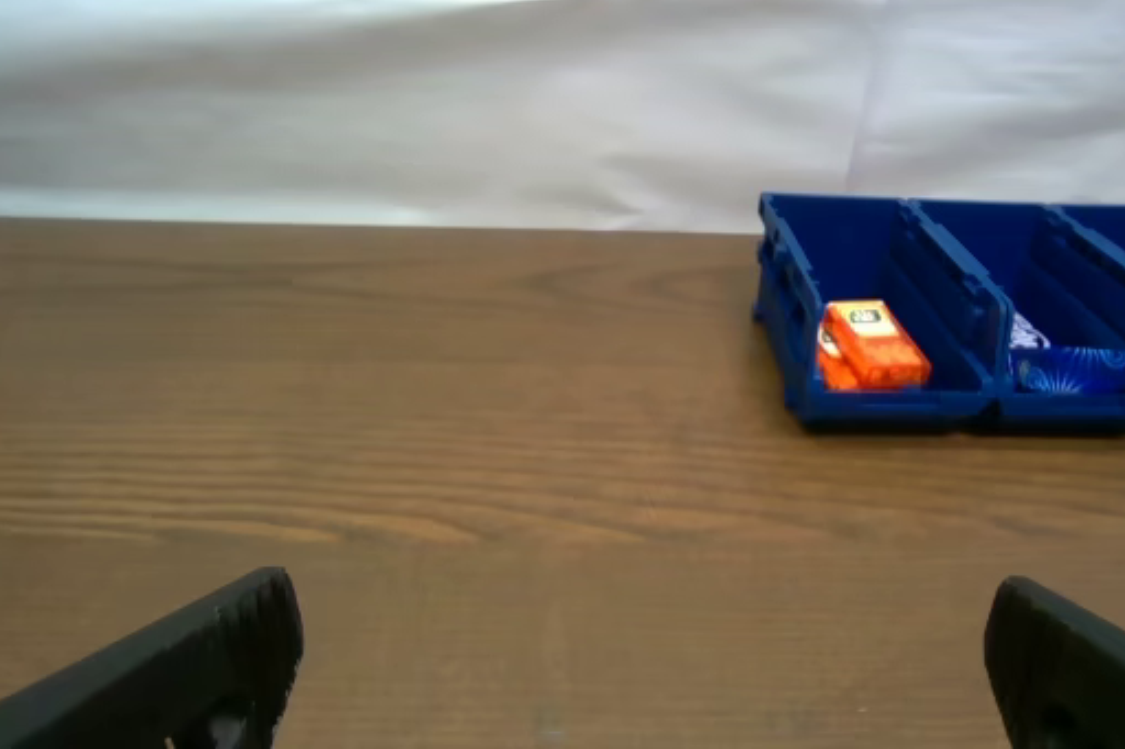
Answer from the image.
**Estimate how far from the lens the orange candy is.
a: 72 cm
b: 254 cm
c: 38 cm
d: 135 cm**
c

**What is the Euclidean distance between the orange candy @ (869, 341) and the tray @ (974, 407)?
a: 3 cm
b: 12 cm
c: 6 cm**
c

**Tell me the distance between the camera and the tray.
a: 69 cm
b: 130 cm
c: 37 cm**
c

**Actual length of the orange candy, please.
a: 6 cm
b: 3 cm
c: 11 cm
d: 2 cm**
a

